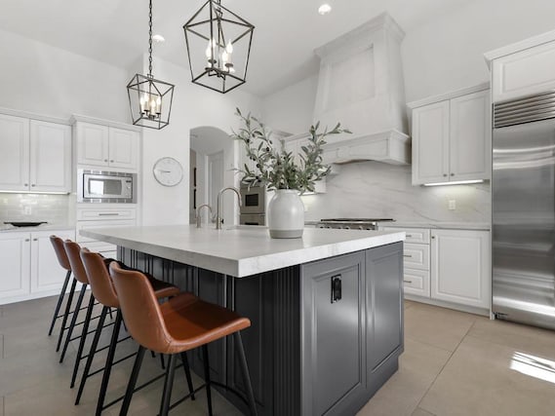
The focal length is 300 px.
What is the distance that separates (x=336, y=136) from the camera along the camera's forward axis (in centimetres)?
430

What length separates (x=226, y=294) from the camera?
158 centimetres

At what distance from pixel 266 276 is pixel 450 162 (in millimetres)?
3005

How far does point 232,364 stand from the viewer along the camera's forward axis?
61.1 inches

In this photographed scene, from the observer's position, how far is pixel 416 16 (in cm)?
390

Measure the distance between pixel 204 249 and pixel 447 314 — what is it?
294cm

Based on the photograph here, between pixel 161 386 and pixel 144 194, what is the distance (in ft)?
11.0

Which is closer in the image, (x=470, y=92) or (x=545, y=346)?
(x=545, y=346)

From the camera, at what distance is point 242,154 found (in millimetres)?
6134

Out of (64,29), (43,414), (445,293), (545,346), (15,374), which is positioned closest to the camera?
(43,414)

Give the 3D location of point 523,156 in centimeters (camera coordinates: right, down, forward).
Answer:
(220, -46, 270)

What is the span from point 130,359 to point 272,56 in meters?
4.53

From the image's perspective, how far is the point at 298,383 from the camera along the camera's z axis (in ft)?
3.95

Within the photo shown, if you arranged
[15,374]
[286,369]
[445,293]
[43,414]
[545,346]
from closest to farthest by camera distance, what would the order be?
[286,369], [43,414], [15,374], [545,346], [445,293]

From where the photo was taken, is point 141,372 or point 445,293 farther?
point 445,293

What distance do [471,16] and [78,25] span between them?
4948 mm

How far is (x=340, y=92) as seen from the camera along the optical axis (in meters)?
4.49

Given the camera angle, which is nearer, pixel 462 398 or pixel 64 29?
pixel 462 398

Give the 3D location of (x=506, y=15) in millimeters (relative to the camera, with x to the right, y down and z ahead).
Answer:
(2590, -2183, 3414)

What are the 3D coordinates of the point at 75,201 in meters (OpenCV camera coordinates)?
(-2.73, -0.09, 3.99)

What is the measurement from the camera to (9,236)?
11.0 ft

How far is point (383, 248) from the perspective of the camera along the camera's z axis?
1.76 m

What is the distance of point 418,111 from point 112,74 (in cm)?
467
